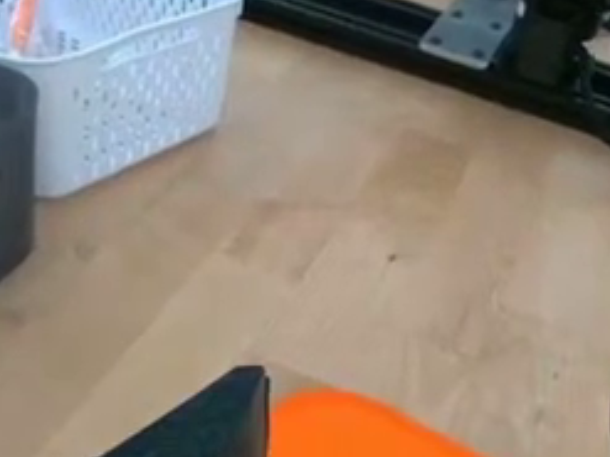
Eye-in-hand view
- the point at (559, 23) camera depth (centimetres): 52
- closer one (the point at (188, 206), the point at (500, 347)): point at (500, 347)
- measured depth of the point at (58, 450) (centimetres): 31
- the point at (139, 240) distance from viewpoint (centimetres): 40
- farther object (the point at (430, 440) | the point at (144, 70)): point at (144, 70)
